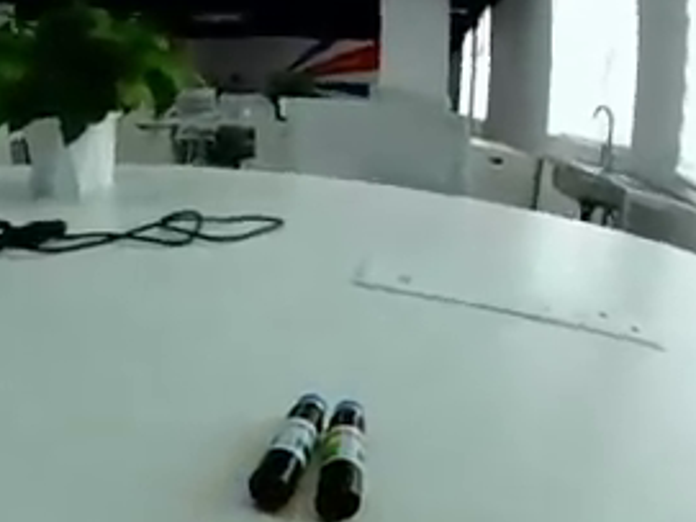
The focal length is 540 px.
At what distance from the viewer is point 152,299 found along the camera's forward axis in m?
0.398

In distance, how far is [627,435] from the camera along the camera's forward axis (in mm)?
295

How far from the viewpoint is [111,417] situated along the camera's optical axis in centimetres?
24.3

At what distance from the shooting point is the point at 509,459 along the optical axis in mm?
258

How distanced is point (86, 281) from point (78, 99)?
40.0cm

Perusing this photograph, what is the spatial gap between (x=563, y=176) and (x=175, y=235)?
2.261 m

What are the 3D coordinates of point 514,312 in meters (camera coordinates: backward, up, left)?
(-0.464, -0.039, -0.148)

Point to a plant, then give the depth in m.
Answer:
(65, 75), 0.664 m

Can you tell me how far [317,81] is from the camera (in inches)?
232.49

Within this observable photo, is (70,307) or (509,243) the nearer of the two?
(70,307)

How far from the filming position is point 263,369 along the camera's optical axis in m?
0.312

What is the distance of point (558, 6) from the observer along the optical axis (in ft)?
13.152

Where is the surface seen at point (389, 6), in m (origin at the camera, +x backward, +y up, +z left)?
(-5.324, 2.671, -0.584)

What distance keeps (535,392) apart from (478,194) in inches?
112.46

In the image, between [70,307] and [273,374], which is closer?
[273,374]

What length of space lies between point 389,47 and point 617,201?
4243 mm

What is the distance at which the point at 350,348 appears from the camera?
1.162 feet

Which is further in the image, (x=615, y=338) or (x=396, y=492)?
(x=615, y=338)

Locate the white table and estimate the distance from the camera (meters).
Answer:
[114, 369], 0.288 meters

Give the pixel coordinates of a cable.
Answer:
(52, 235)
